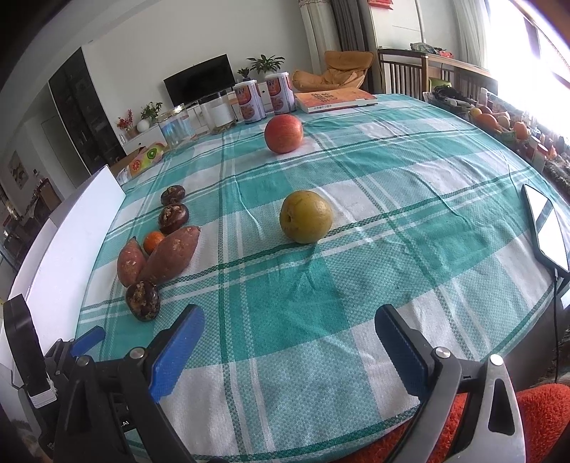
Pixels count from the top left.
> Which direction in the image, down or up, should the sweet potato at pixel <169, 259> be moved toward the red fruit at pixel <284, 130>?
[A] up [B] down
A
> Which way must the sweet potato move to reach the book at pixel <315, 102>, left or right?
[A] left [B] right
B
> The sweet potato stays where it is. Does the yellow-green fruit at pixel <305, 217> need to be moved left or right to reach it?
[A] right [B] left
B
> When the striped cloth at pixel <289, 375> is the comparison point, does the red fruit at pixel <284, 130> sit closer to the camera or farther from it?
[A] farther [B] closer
A
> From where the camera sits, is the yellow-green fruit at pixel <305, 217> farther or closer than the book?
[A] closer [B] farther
A
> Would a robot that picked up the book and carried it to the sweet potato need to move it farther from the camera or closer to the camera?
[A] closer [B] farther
A
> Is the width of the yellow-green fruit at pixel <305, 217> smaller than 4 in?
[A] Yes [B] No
A
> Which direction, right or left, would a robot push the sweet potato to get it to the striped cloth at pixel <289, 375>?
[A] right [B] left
A
